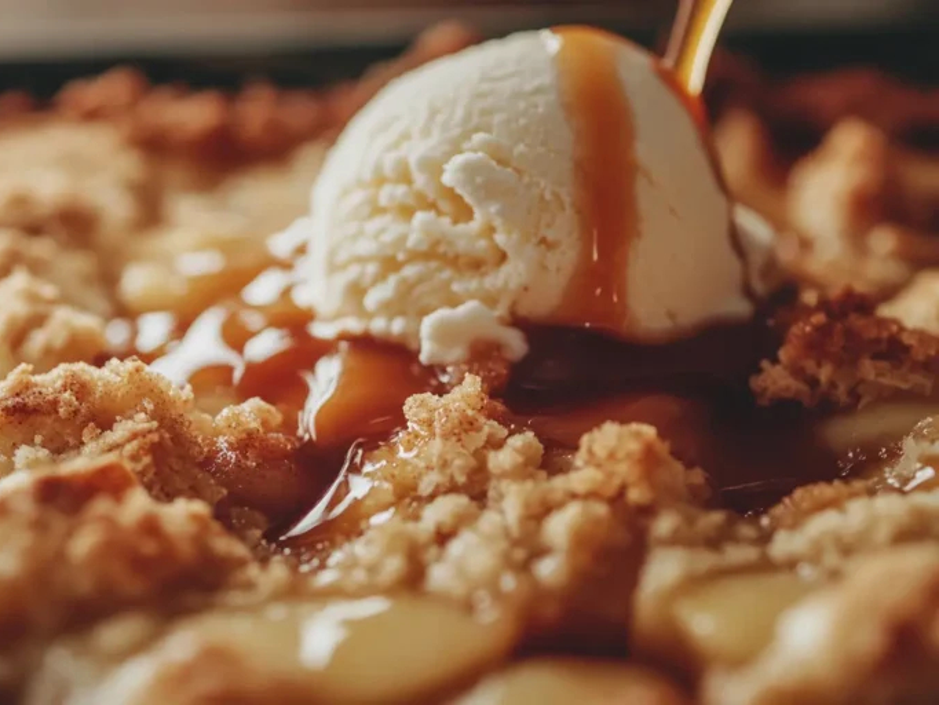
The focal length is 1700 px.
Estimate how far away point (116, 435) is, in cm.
19.6
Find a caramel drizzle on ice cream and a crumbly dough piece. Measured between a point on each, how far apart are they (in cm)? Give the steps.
Caramel drizzle on ice cream: pixel (599, 179), depth ≈ 21.6 cm
Crumbly dough piece: pixel (99, 430), depth ≈ 19.8 cm
Gap in the image plane ≈ 6.8 cm
Depth gap = 21.6 − 19.8 = 1.8 cm
Straight-line distance = √(gap in the image plane² + depth gap²) = √(6.8² + 1.8²) = 7.0 cm
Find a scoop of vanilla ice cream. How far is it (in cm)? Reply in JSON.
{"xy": [510, 208], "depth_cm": 21.4}
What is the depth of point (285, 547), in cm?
19.1
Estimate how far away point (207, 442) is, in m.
0.20
